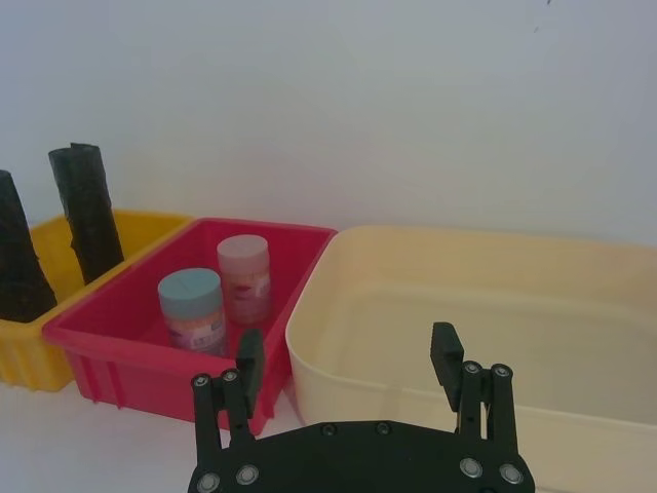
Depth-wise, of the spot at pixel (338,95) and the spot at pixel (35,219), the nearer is the spot at pixel (338,95).
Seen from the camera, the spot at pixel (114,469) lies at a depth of 10.8 inches.
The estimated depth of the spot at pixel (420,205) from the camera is 19.2 inches.
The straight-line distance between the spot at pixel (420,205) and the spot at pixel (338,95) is 6.3 inches.
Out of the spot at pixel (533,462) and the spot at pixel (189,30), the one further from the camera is the spot at pixel (189,30).
